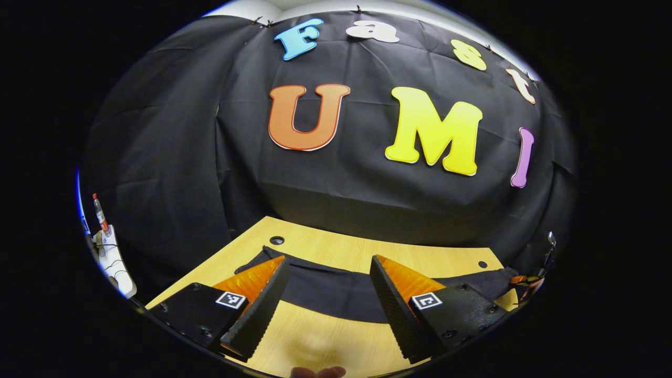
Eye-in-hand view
**What's the camera's distance to the spot at pixel x=307, y=294? (Unit: mm) Answer in a sentence.**
Relative to the camera, the spot at pixel x=307, y=294 sits at a depth of 326 mm.

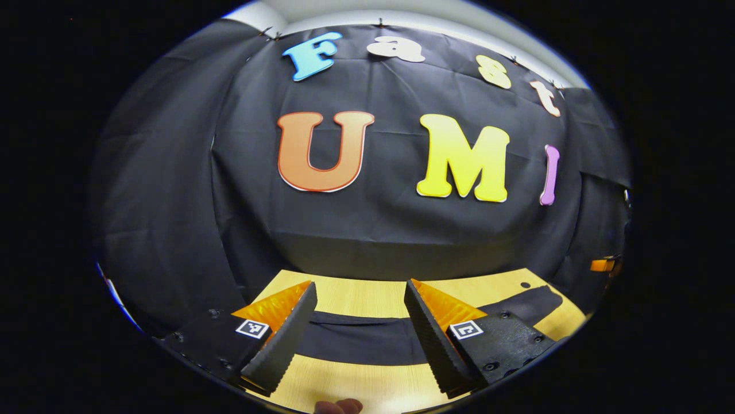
**What's the camera's distance to the spot at pixel x=525, y=221? (Unit: mm) Answer in a sentence.**
Relative to the camera, the spot at pixel x=525, y=221 sits at a depth of 520 mm.

